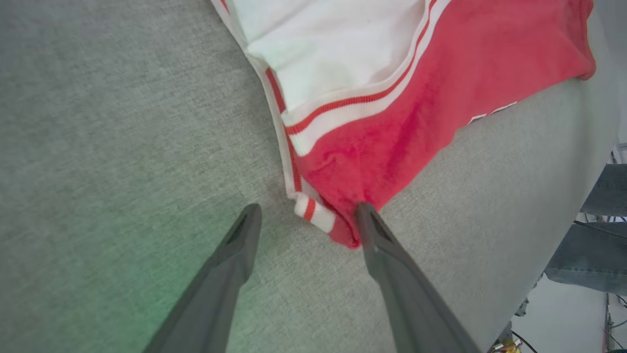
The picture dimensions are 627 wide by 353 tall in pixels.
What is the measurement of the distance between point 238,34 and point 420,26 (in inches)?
4.95

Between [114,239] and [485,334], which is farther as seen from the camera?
[485,334]

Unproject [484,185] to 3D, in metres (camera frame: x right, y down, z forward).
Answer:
(0.144, 0.014, 0.197)

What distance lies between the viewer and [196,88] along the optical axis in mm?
133

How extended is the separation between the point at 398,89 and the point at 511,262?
195mm

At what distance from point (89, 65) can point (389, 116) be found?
6.74 inches

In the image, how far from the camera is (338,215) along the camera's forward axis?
0.451 feet

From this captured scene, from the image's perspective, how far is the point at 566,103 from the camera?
265 mm

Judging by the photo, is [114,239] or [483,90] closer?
[114,239]

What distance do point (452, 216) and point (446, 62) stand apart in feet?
0.380

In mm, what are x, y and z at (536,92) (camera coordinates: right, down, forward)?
(229, -77, 234)

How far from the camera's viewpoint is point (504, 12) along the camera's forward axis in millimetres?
220

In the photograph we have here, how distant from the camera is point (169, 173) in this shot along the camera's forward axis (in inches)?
4.88

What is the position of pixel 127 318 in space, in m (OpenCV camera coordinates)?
(-0.088, 0.072, 0.110)

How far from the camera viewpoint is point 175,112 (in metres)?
0.128

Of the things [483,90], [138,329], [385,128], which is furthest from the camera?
[483,90]

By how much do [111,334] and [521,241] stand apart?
312 mm

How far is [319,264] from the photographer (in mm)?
143

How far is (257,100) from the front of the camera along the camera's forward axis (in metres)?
0.142

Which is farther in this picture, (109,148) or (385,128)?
(385,128)

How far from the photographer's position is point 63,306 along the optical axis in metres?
0.103

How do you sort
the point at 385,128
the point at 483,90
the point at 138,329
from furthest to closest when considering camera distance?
the point at 483,90 > the point at 385,128 > the point at 138,329

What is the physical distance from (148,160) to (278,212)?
0.073m
